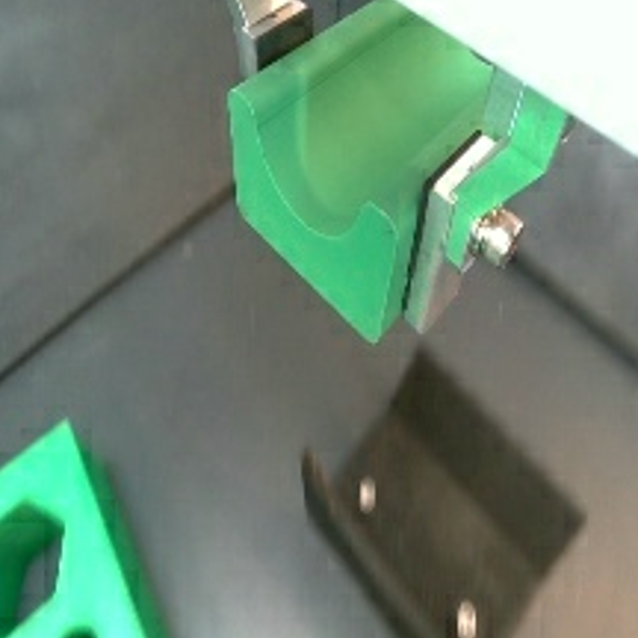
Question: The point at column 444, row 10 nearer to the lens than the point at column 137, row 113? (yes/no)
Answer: yes

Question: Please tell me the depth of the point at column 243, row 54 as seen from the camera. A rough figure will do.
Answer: About 6 inches from the camera.

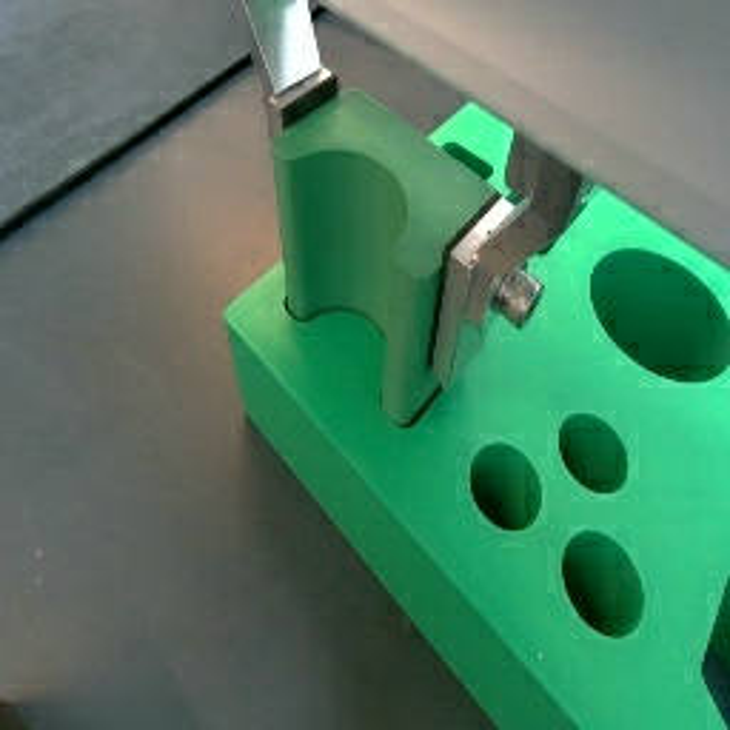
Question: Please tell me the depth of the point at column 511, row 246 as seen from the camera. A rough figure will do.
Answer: About 4 inches from the camera.

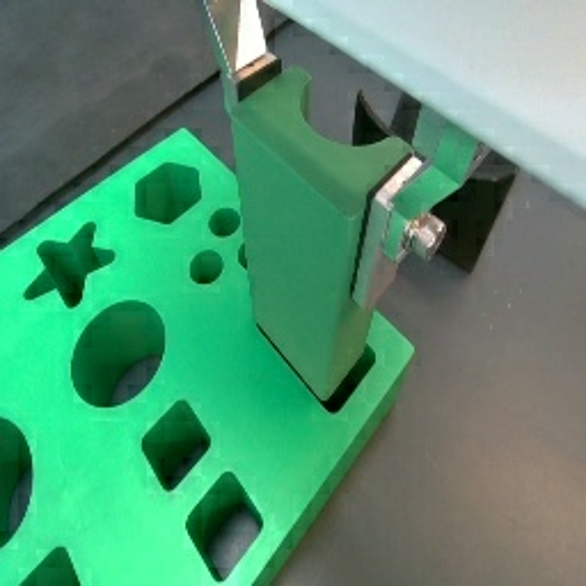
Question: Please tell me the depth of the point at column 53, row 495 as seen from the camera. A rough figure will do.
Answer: About 7 inches from the camera.

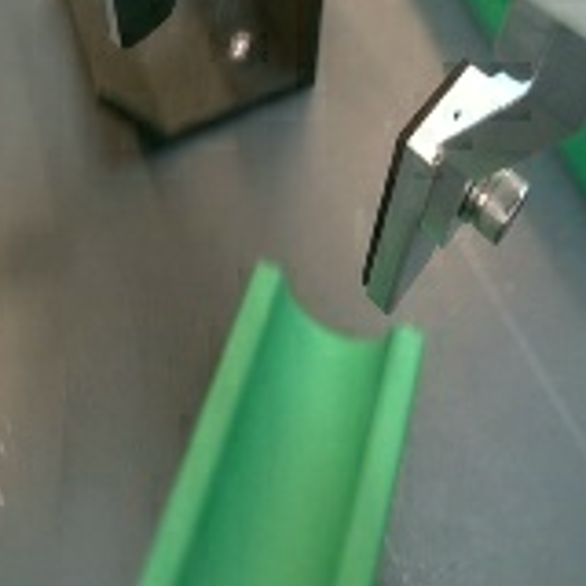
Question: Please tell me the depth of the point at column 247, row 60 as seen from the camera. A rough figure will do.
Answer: About 11 inches from the camera.

